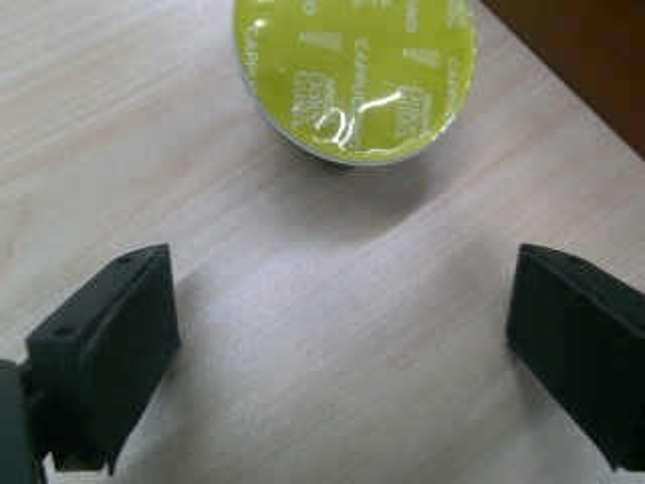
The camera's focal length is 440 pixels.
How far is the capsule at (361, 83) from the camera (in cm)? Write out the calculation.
Actual size ≈ 4.9 cm
Endpoints: (244, 83), (470, 83)
Apparent size = 470 - 244 = 226 px
Distance = focal length × actual size / apparent size = 440 × 4.9 / 226 = 9.5 cm
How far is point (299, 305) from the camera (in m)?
0.110
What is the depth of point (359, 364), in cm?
10.6
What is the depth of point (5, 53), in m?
0.136
